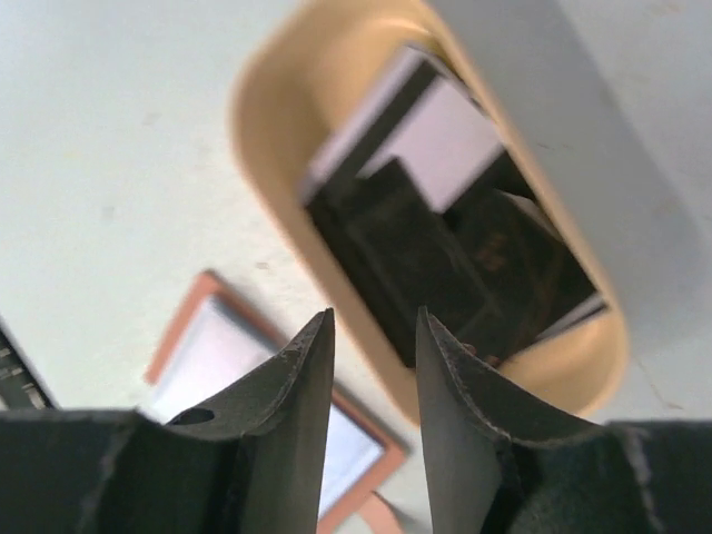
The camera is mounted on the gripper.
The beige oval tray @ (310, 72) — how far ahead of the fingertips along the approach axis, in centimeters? 13.0 cm forward.
